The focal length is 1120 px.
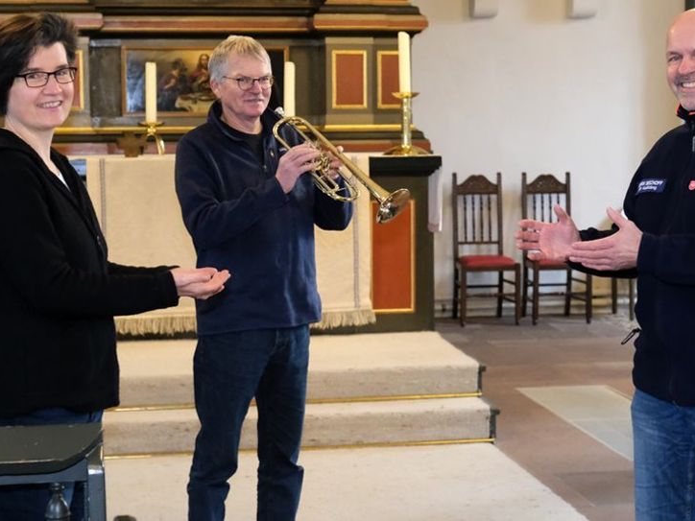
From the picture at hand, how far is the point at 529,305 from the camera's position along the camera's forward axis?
9491 mm

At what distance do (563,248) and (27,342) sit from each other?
4.10ft

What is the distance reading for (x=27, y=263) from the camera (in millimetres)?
2189

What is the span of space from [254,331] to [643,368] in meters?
1.09

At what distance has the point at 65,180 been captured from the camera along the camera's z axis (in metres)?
2.46

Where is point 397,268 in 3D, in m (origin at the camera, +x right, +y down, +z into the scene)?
(0.27, 0.04, 6.06)

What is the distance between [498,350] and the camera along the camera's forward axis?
7650 millimetres

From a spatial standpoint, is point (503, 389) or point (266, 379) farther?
point (503, 389)

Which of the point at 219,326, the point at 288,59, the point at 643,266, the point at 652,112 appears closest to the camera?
the point at 643,266

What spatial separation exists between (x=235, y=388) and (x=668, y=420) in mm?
1206

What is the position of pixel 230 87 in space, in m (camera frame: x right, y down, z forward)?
(-0.32, -0.48, 3.10)

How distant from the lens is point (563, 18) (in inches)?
365

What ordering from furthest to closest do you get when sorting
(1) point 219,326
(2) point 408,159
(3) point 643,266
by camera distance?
(2) point 408,159
(1) point 219,326
(3) point 643,266

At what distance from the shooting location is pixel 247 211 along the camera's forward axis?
2998mm

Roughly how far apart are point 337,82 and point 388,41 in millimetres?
416

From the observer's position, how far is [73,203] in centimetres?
236

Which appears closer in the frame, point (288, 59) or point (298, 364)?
point (298, 364)

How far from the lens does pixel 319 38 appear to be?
7372mm

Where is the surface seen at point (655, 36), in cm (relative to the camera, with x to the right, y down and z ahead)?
(259, -188, 941)

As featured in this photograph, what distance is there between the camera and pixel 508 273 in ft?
31.9

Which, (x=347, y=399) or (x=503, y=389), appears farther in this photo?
(x=503, y=389)

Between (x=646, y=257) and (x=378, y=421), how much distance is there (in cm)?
275

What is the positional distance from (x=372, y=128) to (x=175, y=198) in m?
1.71
